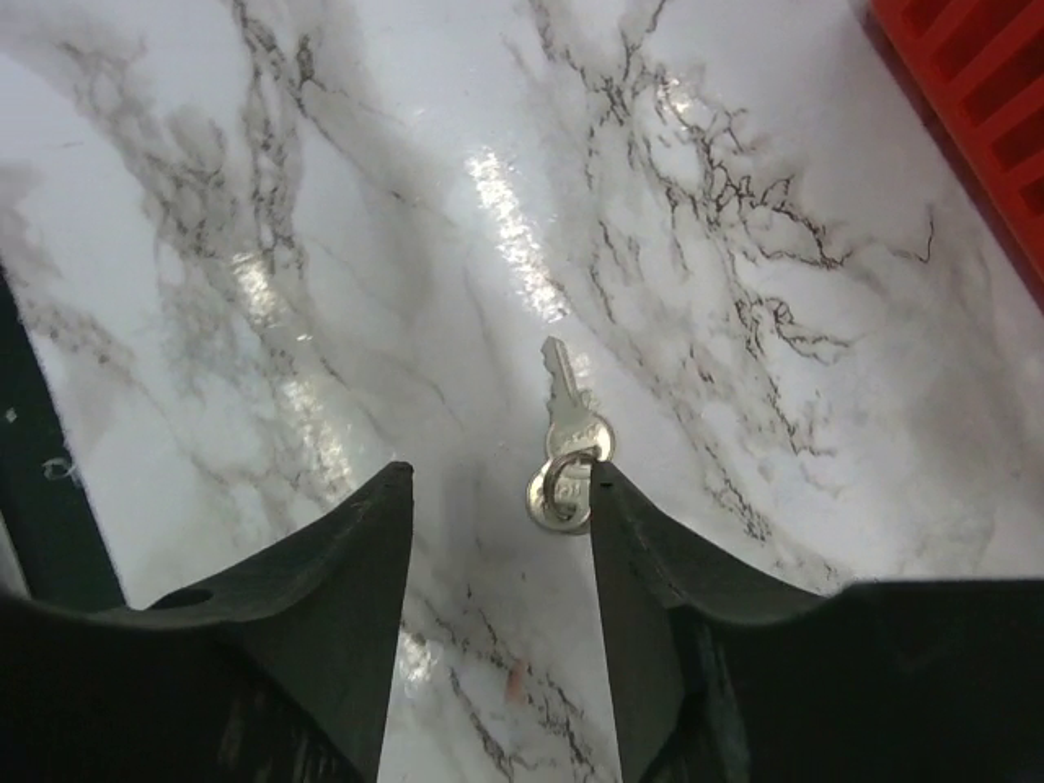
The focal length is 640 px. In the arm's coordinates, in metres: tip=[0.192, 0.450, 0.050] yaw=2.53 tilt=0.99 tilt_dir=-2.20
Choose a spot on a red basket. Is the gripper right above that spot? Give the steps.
Red basket: pixel (973, 53)
Going straight down, the gripper lands at: (501, 477)
Offset right in the image ≈ 0.120 m
Offset up in the image ≈ 0.106 m
Image right, in the arm's axes = (cos(yaw), sin(yaw)) = (cos(2.53), sin(2.53)) = (-0.819, 0.574)
Image up, in the arm's axes = (-sin(yaw), cos(yaw)) = (-0.574, -0.819)
Move = offset right × image right + offset up × image up = 0.120 × (-0.819, 0.574) + 0.106 × (-0.574, -0.819) = (-0.159, -0.018) m
Goal = tip + move = (0.192, 0.450) + (-0.159, -0.018) = (0.033, 0.432) m
Length of the move = √((-0.159)² + (-0.018)²) = 0.160 m
Lined up (within 0.02 m)? 0.160 ≥ 0.02, so no
